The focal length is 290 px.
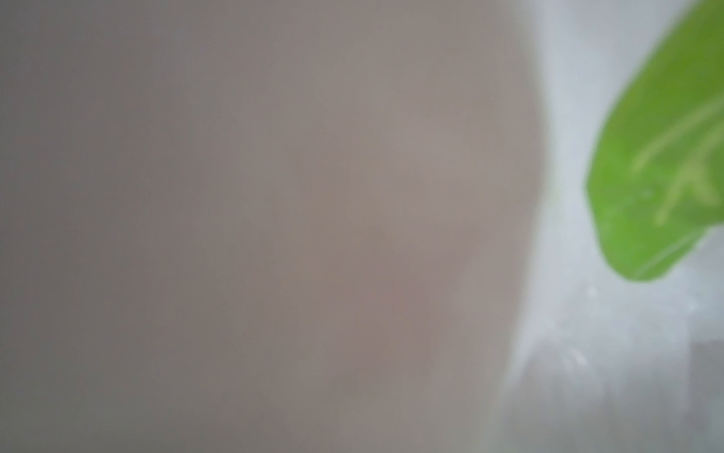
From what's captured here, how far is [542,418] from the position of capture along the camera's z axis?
13.6 cm

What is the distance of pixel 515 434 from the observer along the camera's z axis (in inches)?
5.27

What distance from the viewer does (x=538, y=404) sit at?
0.14 metres

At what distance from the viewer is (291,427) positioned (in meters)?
0.13
